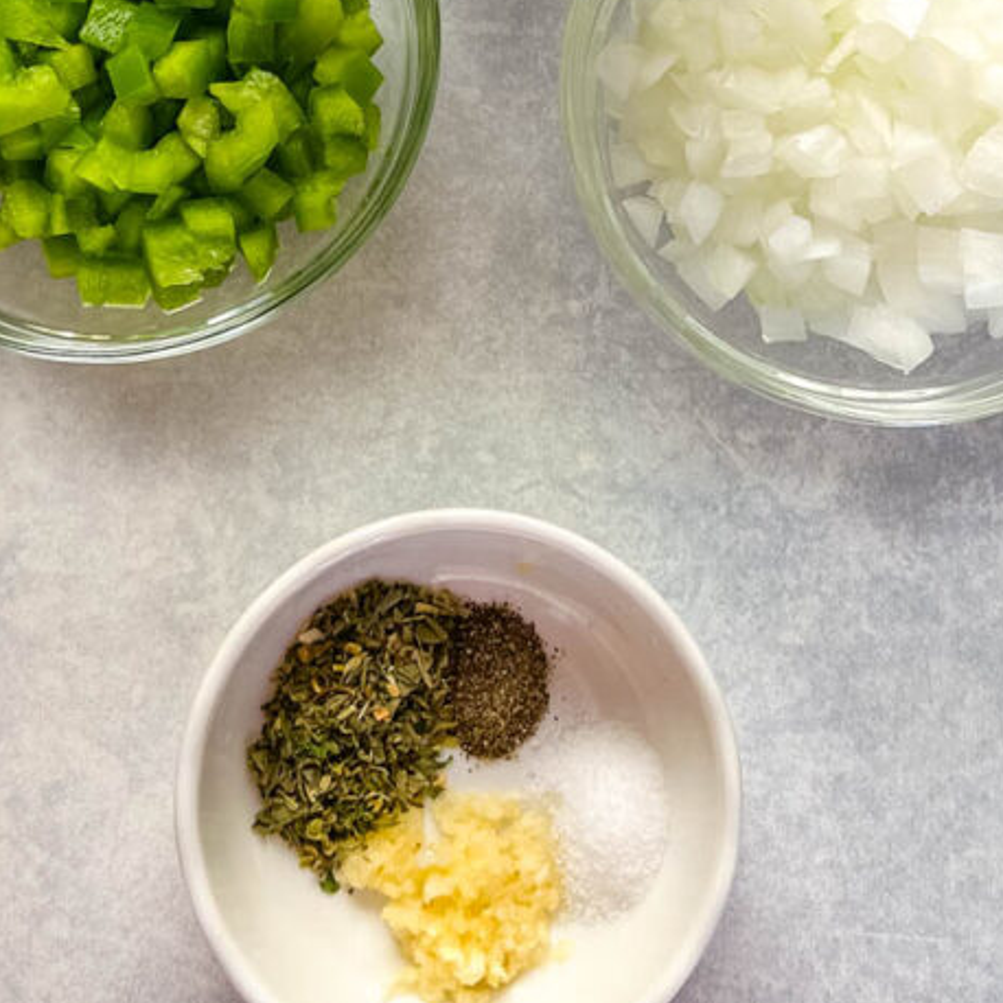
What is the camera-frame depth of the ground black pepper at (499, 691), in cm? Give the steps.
Opposite edges: (499, 604), (499, 759)
Physical size parallel to the image plane ~ 2.7 cm
Size in the image = 759 - 604 = 155 px
Focal length ~ 2940 px
Distance = focal length * physical size / size in the image = 2940 * 2.7 / 155 = 51.2 cm
